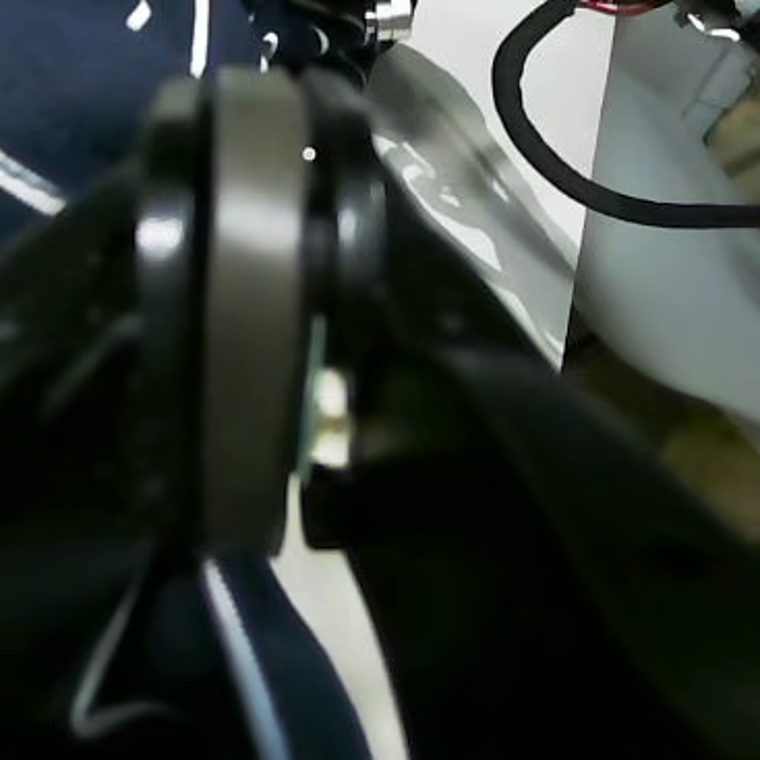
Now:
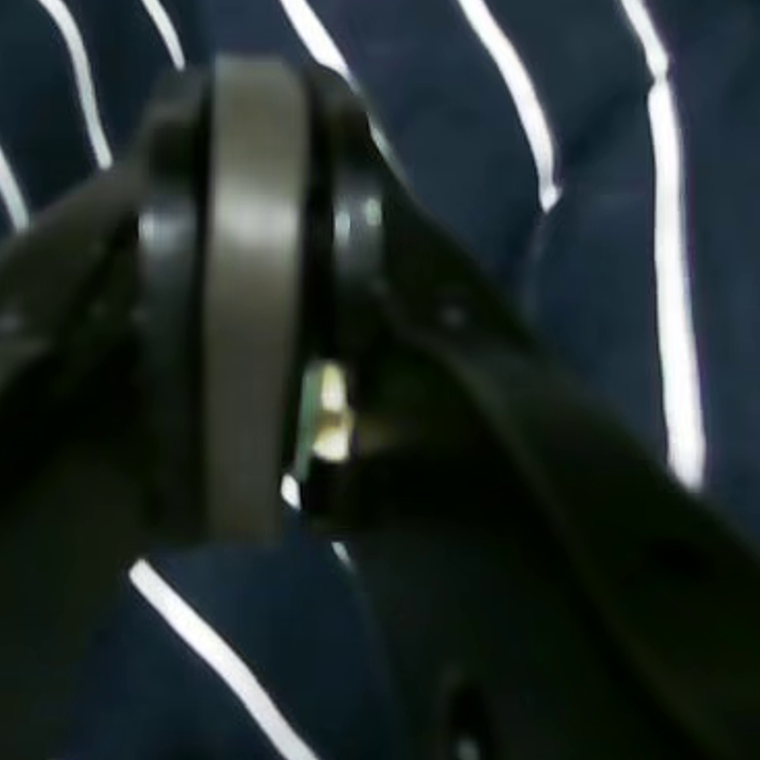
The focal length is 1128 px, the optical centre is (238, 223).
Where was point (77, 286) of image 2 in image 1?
on the gripper
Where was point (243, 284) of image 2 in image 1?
moved
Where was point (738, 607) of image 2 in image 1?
on the gripper
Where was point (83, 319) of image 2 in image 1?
on the gripper
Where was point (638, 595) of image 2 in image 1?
on the gripper
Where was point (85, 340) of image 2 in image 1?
on the gripper
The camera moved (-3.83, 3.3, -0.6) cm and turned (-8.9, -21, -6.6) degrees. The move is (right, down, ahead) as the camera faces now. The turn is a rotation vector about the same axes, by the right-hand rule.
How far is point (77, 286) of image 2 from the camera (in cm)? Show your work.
Match in image 1: it moves with the camera, so can't triangulate
Depth: about 9.2 cm
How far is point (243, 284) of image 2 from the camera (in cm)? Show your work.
Match in image 1: it moved, so can't triangulate
Depth: about 9.5 cm
